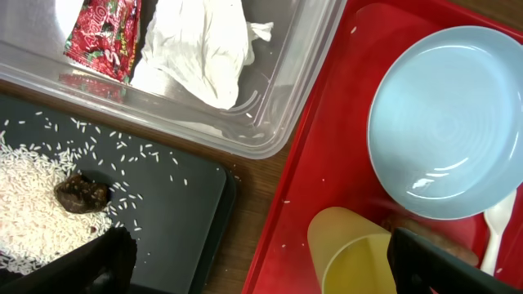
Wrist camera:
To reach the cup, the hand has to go right.
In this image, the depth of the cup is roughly 193 millimetres.
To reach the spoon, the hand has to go right.
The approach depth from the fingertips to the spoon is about 153 millimetres.
